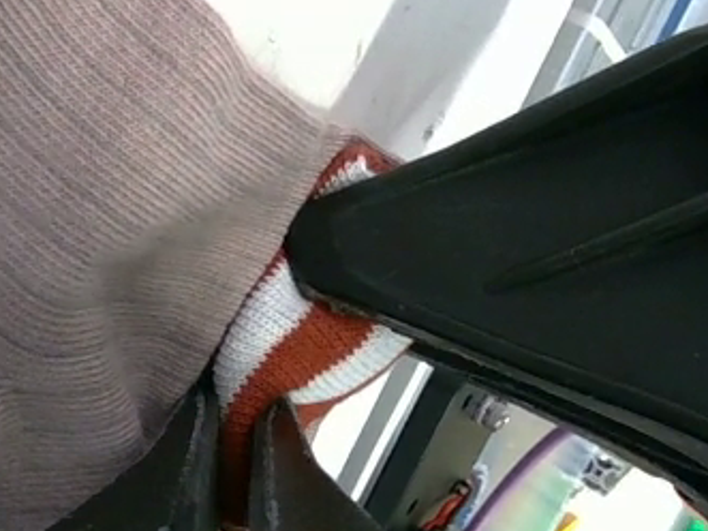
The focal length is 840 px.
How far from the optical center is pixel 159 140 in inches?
4.28

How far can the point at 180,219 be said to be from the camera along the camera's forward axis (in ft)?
0.386

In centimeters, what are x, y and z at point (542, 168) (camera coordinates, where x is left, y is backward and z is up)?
(-2.9, -13.6, 1.5)

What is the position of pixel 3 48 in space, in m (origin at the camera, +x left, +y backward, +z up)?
(0.038, -0.088, 0.023)

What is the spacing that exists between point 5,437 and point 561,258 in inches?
3.32

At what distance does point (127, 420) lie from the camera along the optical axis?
4.98 inches

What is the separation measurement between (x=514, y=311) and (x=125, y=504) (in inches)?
2.68

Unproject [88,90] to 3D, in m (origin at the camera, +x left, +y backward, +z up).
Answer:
(0.031, -0.098, 0.021)

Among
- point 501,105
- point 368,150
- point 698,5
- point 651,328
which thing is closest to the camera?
point 651,328

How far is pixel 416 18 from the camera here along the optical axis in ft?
0.529

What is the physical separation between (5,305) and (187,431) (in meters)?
0.032

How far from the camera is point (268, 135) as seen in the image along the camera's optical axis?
12.6 cm

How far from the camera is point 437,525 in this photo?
308 mm

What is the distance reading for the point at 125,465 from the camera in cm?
13.1

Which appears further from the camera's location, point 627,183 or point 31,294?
point 627,183

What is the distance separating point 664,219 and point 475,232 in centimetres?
2.7

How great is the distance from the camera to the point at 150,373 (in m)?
0.129

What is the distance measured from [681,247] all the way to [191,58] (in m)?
0.077

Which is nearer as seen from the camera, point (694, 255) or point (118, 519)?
point (118, 519)

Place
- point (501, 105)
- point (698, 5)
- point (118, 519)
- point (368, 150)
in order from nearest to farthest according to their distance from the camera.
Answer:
point (118, 519) → point (368, 150) → point (501, 105) → point (698, 5)

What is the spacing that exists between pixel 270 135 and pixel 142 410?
47 mm

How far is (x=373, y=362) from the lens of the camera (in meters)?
0.144
